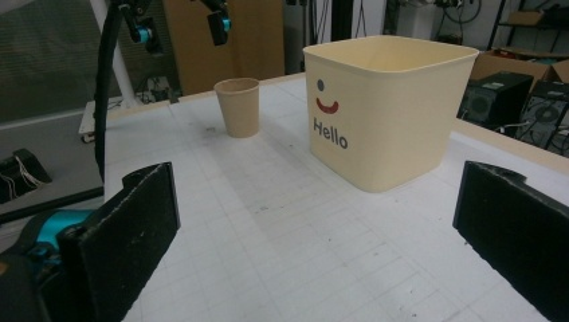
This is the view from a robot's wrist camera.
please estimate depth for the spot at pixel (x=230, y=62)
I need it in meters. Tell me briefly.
1.93 metres or so.
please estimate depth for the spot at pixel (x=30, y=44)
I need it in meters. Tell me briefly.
1.85 metres or so.
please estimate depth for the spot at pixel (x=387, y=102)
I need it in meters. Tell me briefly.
0.28 metres or so.
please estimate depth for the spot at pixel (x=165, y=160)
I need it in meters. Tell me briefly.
0.43 metres or so.
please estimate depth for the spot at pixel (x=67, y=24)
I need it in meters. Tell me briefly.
1.89 metres or so.
